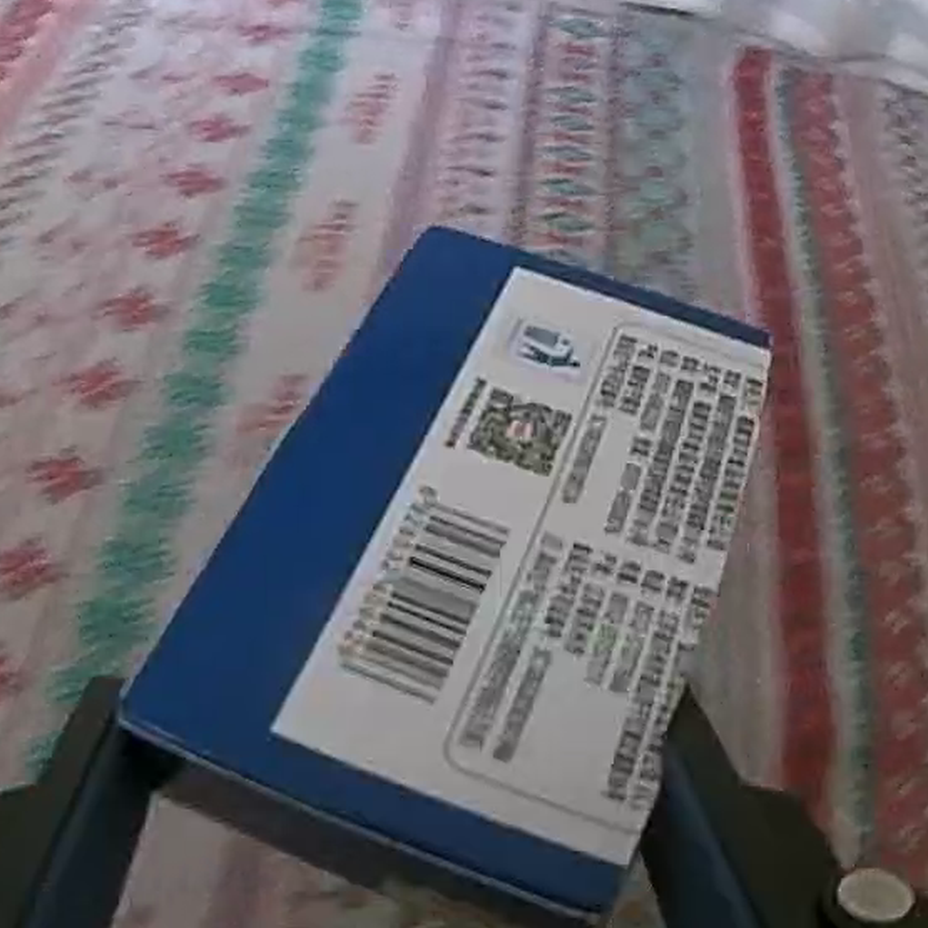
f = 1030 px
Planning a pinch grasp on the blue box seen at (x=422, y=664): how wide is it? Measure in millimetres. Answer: 54 millimetres.
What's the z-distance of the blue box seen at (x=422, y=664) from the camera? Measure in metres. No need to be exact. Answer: 0.11 metres.
